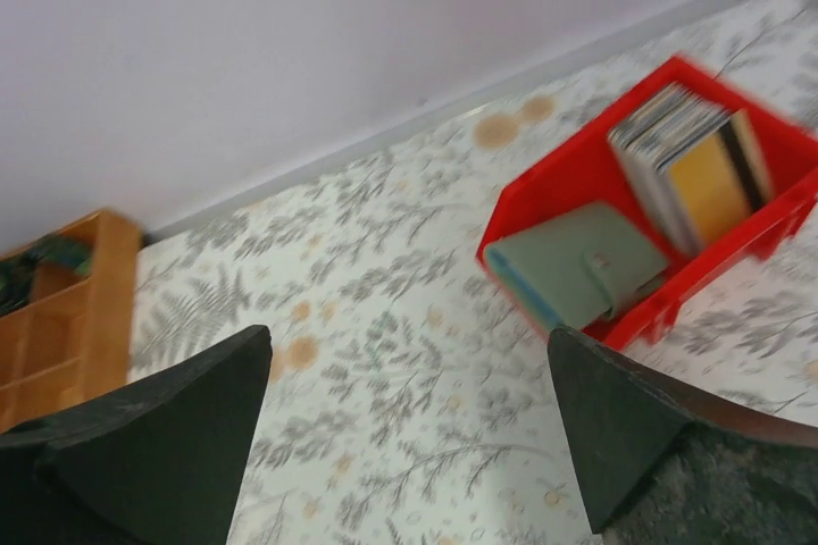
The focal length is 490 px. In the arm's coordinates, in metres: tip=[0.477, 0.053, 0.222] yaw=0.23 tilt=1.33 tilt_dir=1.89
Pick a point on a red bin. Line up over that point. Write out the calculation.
Red bin: at (652, 324)
Spot straight below the gripper: (523, 433)
Error right in the picture ≈ 0.086 m
Error up in the picture ≈ 0.046 m
Picture right, in the arm's axes = (cos(yaw), sin(yaw)) = (cos(0.23), sin(0.23)) = (0.974, 0.228)
Picture up, in the arm's axes = (-sin(yaw), cos(yaw)) = (-0.228, 0.974)
Move = error right × picture right + error up × picture up = 0.086 × (0.974, 0.228) + 0.046 × (-0.228, 0.974) = (0.073, 0.064) m
Target = tip + move = (0.477, 0.053) + (0.073, 0.064) = (0.550, 0.117) m
Length of the move = √(0.073² + 0.064²) = 0.097 m
Already lined up (within 0.02 m)? 0.097 ≥ 0.02, so no
